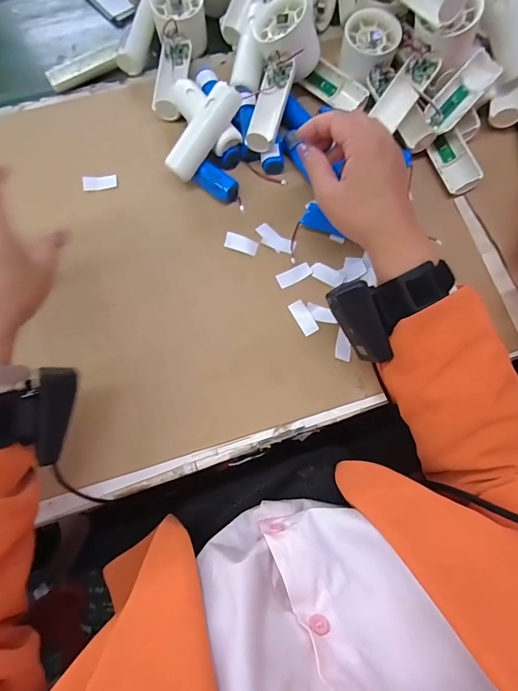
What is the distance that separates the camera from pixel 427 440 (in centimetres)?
32.3

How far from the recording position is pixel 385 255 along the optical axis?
0.982ft

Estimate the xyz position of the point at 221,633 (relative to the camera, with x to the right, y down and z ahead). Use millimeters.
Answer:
(-21, 161, 211)

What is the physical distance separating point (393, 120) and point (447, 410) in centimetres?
29.0

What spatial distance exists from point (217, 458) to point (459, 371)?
213mm

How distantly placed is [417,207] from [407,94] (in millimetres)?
113

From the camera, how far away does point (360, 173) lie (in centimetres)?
29.2

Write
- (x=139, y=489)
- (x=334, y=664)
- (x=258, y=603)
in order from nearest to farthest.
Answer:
1. (x=334, y=664)
2. (x=258, y=603)
3. (x=139, y=489)

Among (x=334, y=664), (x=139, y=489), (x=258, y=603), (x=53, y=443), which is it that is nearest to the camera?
(x=334, y=664)

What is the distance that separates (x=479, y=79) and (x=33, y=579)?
129.5 centimetres

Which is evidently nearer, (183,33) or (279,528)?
(279,528)

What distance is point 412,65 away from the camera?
0.378 meters

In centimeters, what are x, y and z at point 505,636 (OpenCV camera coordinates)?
(10.9, 12.9, 16.8)

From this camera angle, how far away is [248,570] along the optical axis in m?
0.240

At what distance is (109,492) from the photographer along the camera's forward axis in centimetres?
33.6

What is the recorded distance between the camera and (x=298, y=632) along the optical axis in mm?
221

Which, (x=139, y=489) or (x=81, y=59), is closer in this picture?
(x=139, y=489)

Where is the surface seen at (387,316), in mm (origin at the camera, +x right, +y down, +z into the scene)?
(105, -23, 308)

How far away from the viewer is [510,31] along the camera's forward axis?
14.62 inches

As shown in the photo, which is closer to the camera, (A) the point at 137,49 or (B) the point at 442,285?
(B) the point at 442,285

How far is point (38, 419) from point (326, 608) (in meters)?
0.232

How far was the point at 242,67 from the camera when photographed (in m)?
0.402

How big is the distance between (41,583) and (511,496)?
3.652ft
